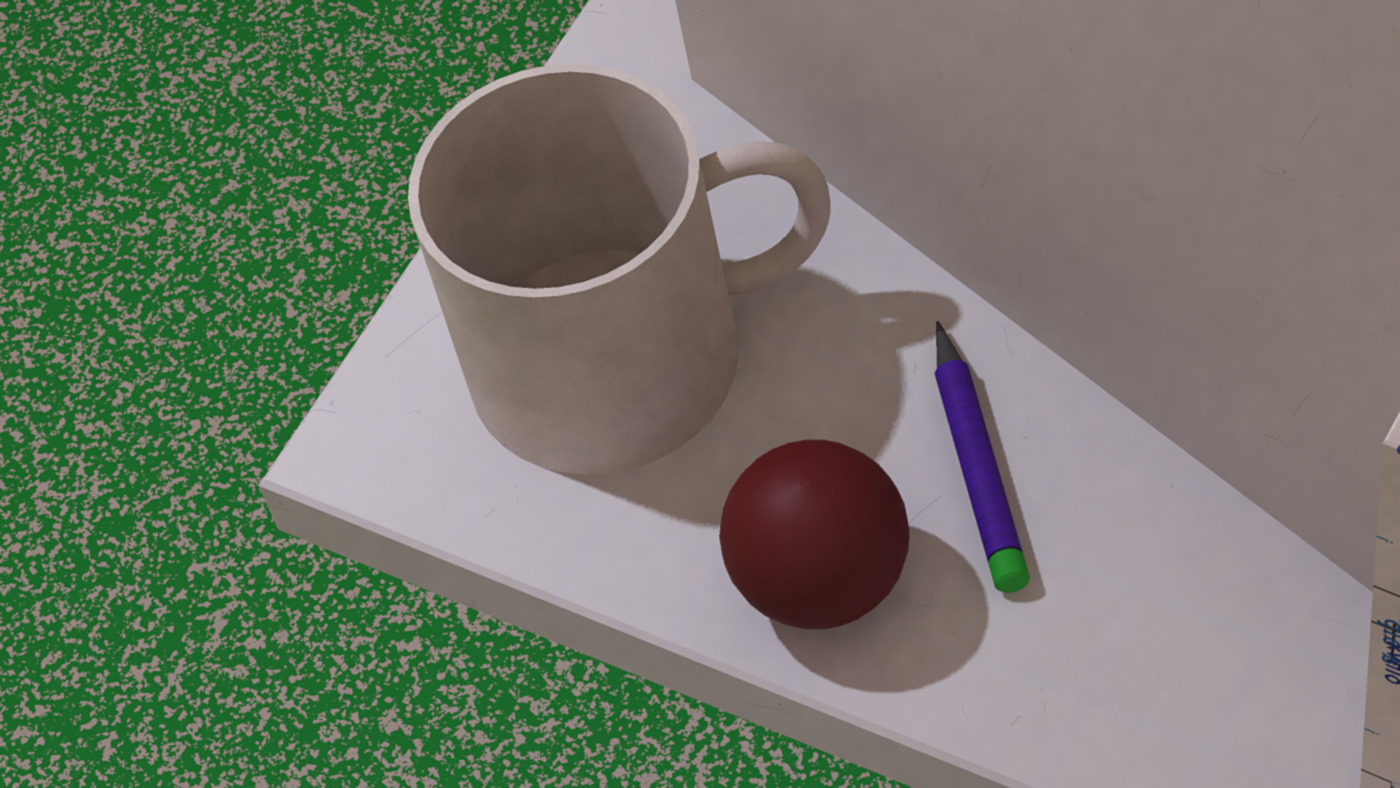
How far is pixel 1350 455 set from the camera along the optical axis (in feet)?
3.01

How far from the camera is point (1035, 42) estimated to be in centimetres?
90.2

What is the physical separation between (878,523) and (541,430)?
0.12m

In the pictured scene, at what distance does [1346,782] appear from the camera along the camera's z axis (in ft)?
3.05

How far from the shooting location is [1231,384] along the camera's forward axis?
3.102 ft

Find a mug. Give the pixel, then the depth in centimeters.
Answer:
[579,215], 105.0 centimeters

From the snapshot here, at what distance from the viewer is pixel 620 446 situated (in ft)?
3.32

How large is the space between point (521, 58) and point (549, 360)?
3.561 feet

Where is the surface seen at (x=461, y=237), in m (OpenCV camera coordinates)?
(-0.073, -0.048, 1.020)

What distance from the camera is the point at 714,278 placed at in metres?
0.99

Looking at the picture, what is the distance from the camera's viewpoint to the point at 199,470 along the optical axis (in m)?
1.89

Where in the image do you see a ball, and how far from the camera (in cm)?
(814, 534), 93.9 cm

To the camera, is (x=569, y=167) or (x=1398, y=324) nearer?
(x=1398, y=324)

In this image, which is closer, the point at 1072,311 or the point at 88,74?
the point at 1072,311

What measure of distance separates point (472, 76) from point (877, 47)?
1.08 metres

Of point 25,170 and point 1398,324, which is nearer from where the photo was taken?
point 1398,324

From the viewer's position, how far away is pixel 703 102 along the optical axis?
1101mm

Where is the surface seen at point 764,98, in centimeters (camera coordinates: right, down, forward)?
(2.1, -9.5, 107.0)

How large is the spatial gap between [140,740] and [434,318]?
2.603 feet
